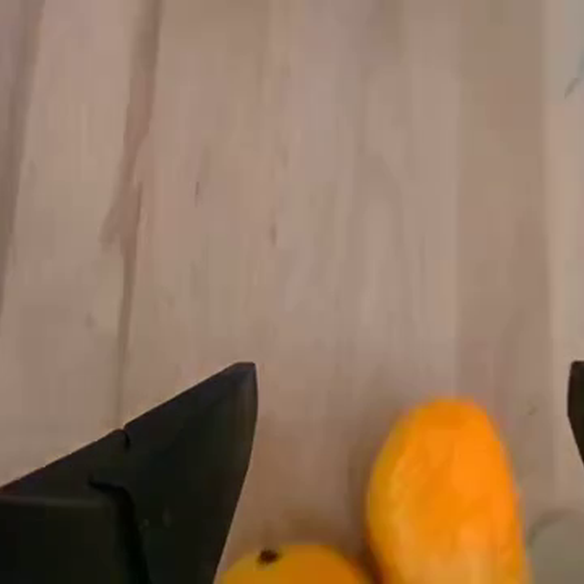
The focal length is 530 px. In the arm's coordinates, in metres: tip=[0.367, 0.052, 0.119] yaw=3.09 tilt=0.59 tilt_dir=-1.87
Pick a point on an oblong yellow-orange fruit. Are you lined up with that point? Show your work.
Oblong yellow-orange fruit: at (446, 485)
Going straight down, the gripper lands at: (340, 395)
Offset right in the image ≈ 0.031 m
Offset up in the image ≈ -0.031 m
Image right, in the arm's axes = (cos(yaw), sin(yaw)) = (cos(3.09), sin(3.09)) = (-0.999, 0.052)
Image up, in the arm's axes = (-sin(yaw), cos(yaw)) = (-0.052, -0.999)
Move = offset right × image right + offset up × image up = 0.031 × (-0.999, 0.052) + (-0.031) × (-0.052, -0.999) = (-0.029, 0.033) m
Goal = tip + move = (0.367, 0.052) + (-0.029, 0.033) = (0.338, 0.085) m
Length of the move = √((-0.029)² + 0.033²) = 0.044 m
Lined up (within 0.02 m)? 0.044 ≥ 0.02, so no
